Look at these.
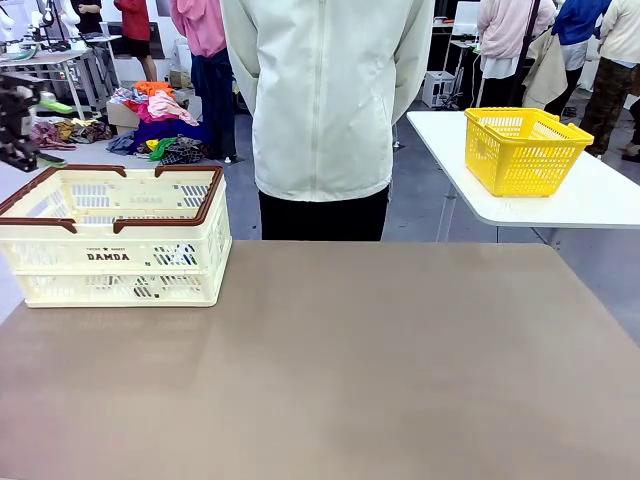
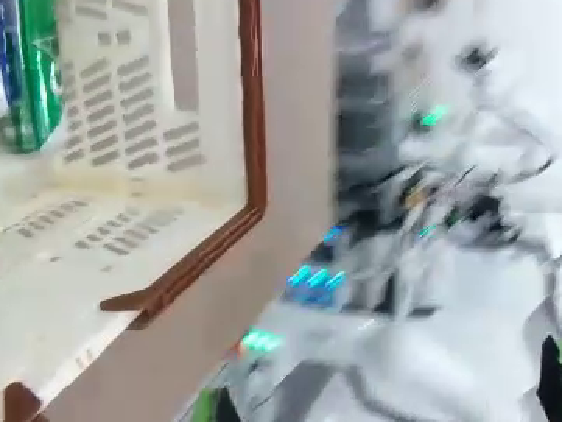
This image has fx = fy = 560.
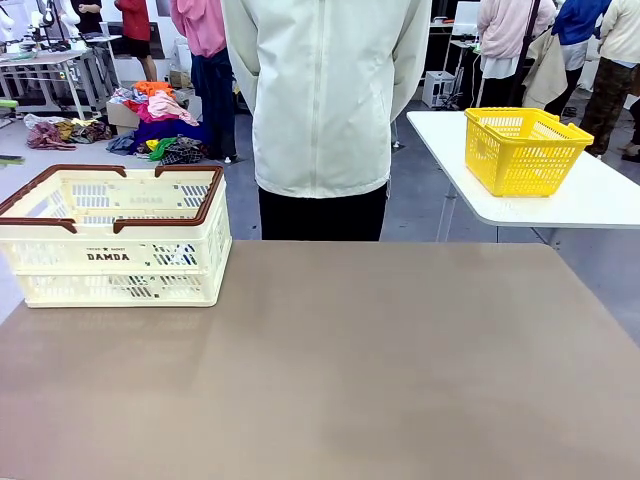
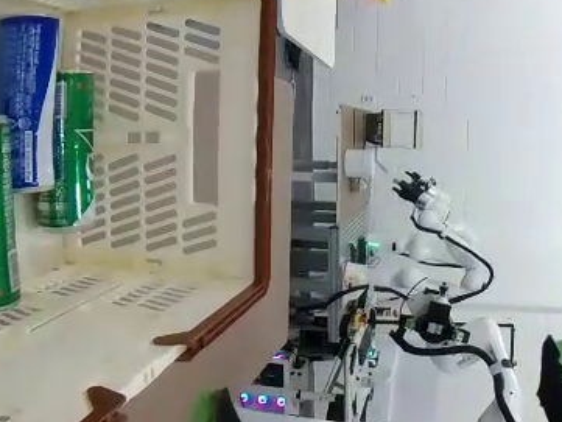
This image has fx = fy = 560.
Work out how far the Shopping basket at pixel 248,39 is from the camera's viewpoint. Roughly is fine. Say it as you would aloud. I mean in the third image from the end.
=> Thirteen inches.
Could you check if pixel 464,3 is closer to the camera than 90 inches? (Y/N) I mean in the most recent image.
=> N.
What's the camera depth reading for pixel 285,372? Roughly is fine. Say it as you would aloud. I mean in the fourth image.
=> One hundred eighteen inches.
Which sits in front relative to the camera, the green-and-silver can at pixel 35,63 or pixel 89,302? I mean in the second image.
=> Pixel 89,302.
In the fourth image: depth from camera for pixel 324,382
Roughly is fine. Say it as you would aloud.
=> One hundred twenty-eight inches.
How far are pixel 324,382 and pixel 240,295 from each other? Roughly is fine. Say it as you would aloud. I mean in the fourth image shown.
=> One hundred eighteen inches.
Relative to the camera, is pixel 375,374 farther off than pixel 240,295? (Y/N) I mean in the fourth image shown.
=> Y.
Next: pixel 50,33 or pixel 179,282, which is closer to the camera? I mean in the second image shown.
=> Pixel 179,282.
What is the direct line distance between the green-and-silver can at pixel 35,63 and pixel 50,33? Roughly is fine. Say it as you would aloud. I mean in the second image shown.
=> One inch.
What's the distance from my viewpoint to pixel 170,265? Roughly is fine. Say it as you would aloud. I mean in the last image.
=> Nineteen inches.
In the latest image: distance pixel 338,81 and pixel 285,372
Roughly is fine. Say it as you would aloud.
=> One hundred eleven inches.
